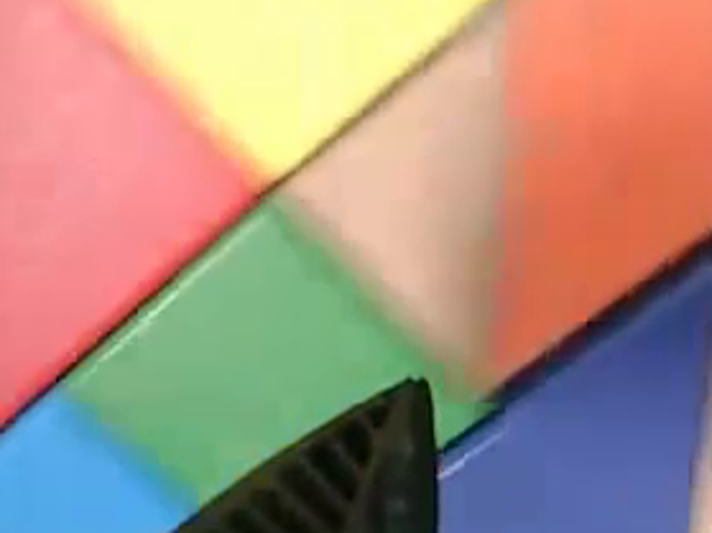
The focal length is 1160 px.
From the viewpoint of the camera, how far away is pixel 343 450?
116mm

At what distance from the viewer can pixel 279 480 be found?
0.11 metres

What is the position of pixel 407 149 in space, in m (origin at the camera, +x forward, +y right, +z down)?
(0.133, 0.006, -0.013)

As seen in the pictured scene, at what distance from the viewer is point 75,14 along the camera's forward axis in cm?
13.3

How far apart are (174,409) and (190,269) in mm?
20

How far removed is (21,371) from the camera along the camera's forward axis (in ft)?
0.50

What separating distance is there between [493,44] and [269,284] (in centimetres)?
4.0

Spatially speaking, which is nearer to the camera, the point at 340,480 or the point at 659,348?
the point at 340,480

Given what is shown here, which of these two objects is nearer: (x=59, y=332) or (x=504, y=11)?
(x=504, y=11)

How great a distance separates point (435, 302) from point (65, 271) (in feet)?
0.15

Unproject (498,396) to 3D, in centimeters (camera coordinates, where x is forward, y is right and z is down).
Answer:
(14.5, 1.8, 1.6)

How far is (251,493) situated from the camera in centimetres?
10.8

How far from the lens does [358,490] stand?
0.360 feet

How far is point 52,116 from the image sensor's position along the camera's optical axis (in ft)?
0.46

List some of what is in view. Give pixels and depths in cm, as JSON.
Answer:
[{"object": "tan triangle", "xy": [414, 202], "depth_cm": 13.5}]

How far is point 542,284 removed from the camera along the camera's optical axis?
13.8cm

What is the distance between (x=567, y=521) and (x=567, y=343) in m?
0.03

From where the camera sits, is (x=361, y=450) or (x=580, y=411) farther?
(x=580, y=411)
